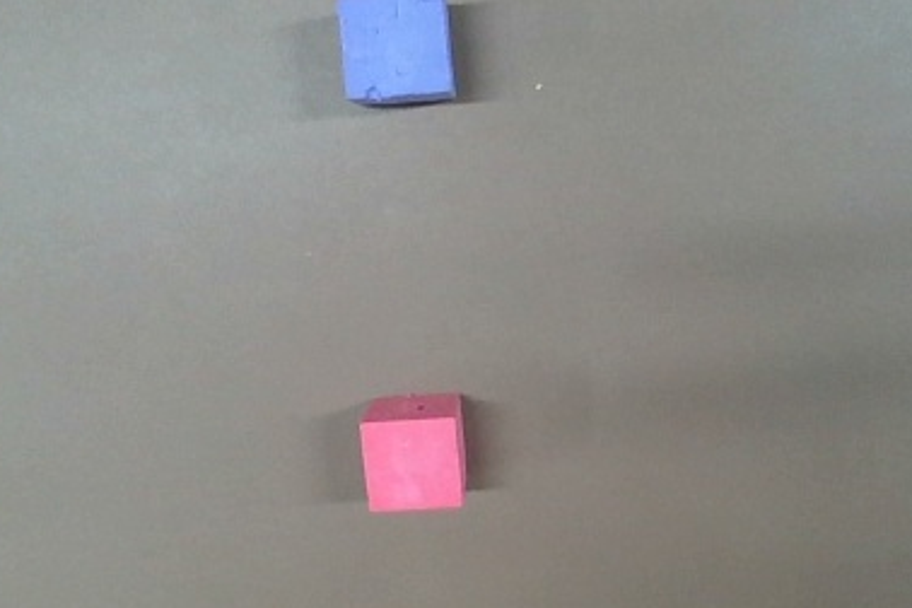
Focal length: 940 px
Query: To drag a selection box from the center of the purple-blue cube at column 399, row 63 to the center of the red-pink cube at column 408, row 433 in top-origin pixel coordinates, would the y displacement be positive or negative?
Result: positive
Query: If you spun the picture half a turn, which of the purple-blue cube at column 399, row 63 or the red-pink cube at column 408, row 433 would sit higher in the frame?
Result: the red-pink cube
